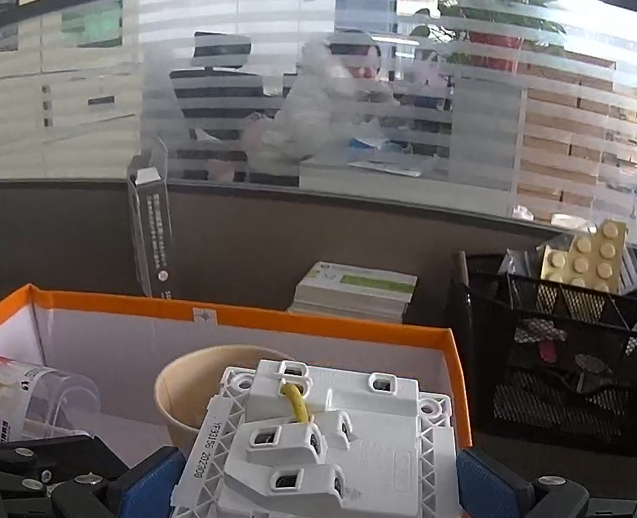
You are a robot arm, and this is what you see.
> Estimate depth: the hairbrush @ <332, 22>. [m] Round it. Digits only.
hairbrush not found
